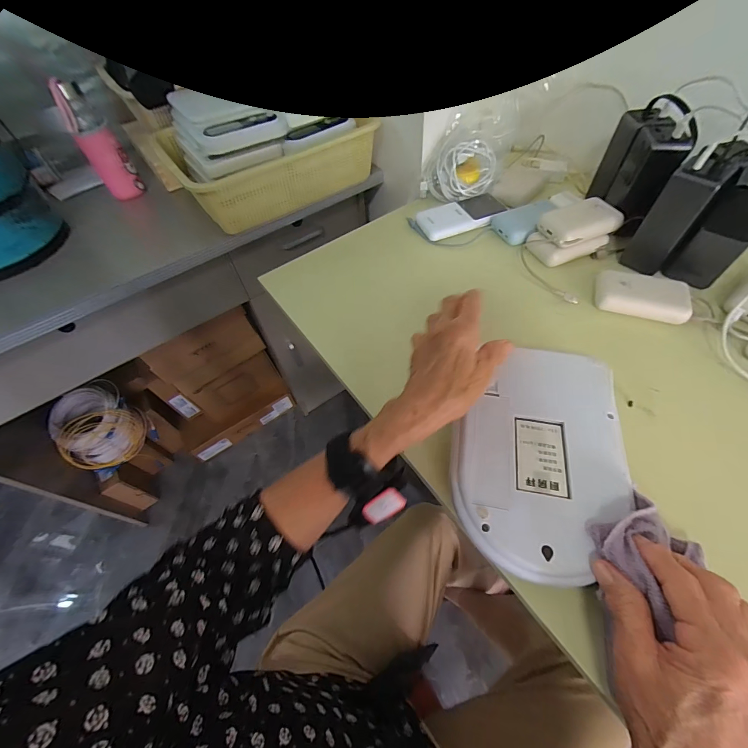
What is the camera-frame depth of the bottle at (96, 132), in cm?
61.9
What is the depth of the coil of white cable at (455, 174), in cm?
59.1
